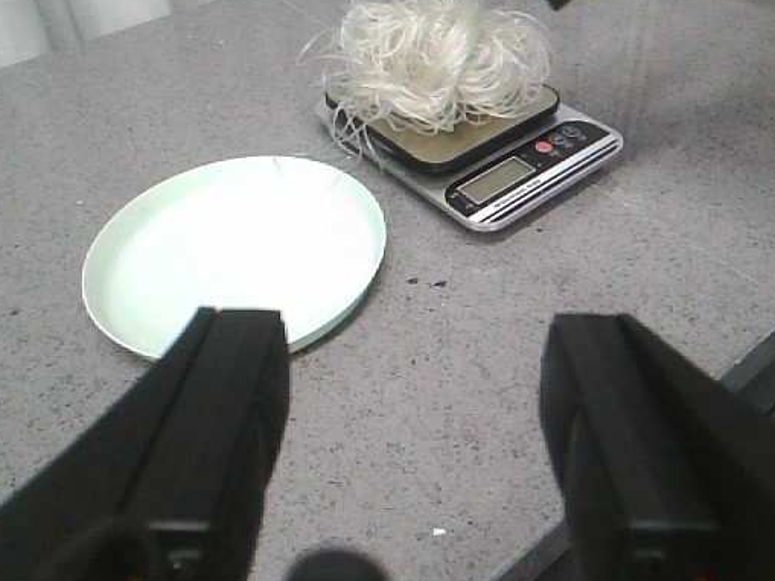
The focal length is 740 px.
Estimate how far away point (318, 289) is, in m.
0.443
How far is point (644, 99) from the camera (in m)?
0.611
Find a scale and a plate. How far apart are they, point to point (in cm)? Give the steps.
Scale: pixel (489, 172), depth ≈ 50.5 cm
Plate: pixel (280, 233), depth ≈ 48.8 cm
Difference in the image plane ≈ 14.4 cm
Depth difference = 50.5 - 48.8 = 1.7 cm
Straight-line distance = sqrt(difference in the image plane^2 + depth difference^2) = sqrt(14.4^2 + 1.7^2) = 14.5 cm
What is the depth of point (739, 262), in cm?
45.9
